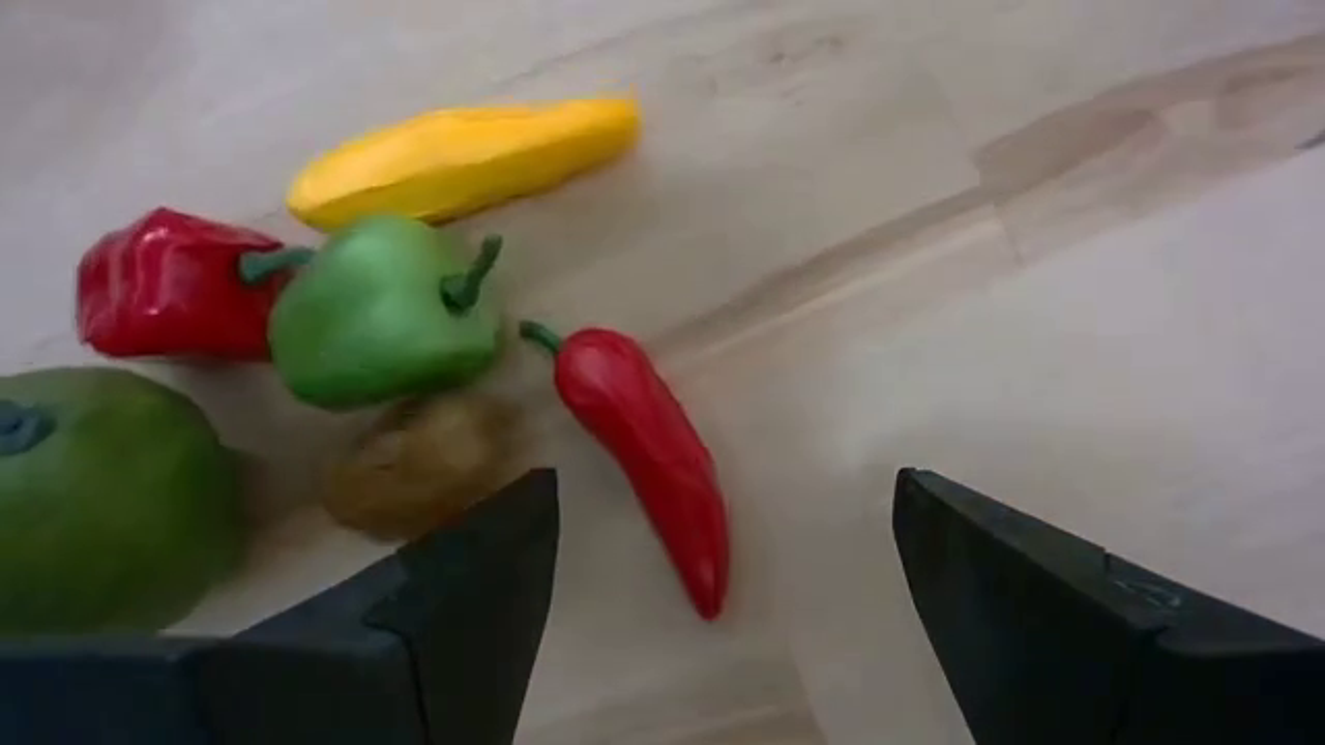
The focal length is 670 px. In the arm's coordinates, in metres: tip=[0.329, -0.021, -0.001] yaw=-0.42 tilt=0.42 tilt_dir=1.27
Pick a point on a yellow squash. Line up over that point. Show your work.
Yellow squash: at (429, 168)
Going straight down, the gripper lands at: (729, 492)
Error right in the picture ≈ -0.050 m
Error up in the picture ≈ 0.055 m
Picture right, in the arm's axes = (cos(yaw), sin(yaw)) = (cos(-0.42), sin(-0.42)) = (0.913, -0.408)
Picture up, in the arm's axes = (-sin(yaw), cos(yaw)) = (0.408, 0.913)
Move = error right × picture right + error up × picture up = -0.050 × (0.913, -0.408) + 0.055 × (0.408, 0.913) = (-0.023, 0.071) m
Target = tip + move = (0.329, -0.021) + (-0.023, 0.071) = (0.306, 0.050) m
Length of the move = √((-0.023)² + 0.071²) = 0.075 m
Lined up to begin with (within 0.02 m)? 0.075 ≥ 0.02, so no
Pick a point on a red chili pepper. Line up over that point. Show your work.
Red chili pepper: at (617, 400)
Going straight down, the gripper lands at: (729, 492)
Error right in the picture ≈ -0.018 m
Error up in the picture ≈ 0.016 m
Picture right, in the arm's axes = (cos(yaw), sin(yaw)) = (cos(-0.42), sin(-0.42)) = (0.913, -0.408)
Picture up, in the arm's axes = (-sin(yaw), cos(yaw)) = (0.408, 0.913)
Move = error right × picture right + error up × picture up = -0.018 × (0.913, -0.408) + 0.016 × (0.408, 0.913) = (-0.010, 0.022) m
Target = tip + move = (0.329, -0.021) + (-0.010, 0.022) = (0.319, 0.001) m
Length of the move = √((-0.010)² + 0.022²) = 0.024 m
Lined up to begin with (within 0.02 m)? 0.024 ≥ 0.02, so no
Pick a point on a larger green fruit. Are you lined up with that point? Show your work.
Larger green fruit: at (116, 464)
Going straight down, the gripper lands at: (729, 492)
Error right in the picture ≈ -0.087 m
Error up in the picture ≈ 0.006 m
Picture right, in the arm's axes = (cos(yaw), sin(yaw)) = (cos(-0.42), sin(-0.42)) = (0.913, -0.408)
Picture up, in the arm's axes = (-sin(yaw), cos(yaw)) = (0.408, 0.913)
Move = error right × picture right + error up × picture up = -0.087 × (0.913, -0.408) + 0.006 × (0.408, 0.913) = (-0.077, 0.041) m
Target = tip + move = (0.329, -0.021) + (-0.077, 0.041) = (0.252, 0.020) m
Length of the move = √((-0.077)² + 0.041²) = 0.087 m
Lined up (within 0.02 m)? 0.087 ≥ 0.02, so no
